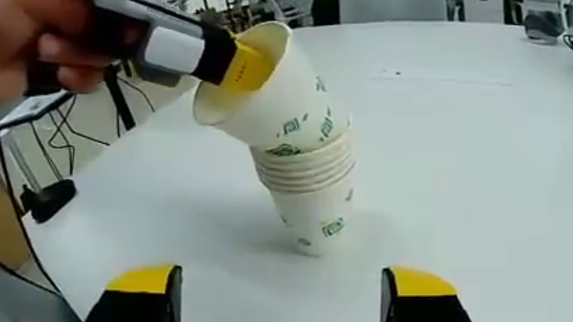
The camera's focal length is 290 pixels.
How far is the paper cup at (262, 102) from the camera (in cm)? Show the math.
Actual size ≈ 6.4 cm
Endpoints: (222, 130), (312, 70)
Size in the image = sqrt((312 - 222)^2 + (130 - 70)^2) = 108 px
Depth = focal length * actual size / size in the image = 290 * 6.4 / 108 = 17.2 cm
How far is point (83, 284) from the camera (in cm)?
22.9
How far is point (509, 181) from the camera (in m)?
0.236
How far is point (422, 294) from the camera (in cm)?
7.5
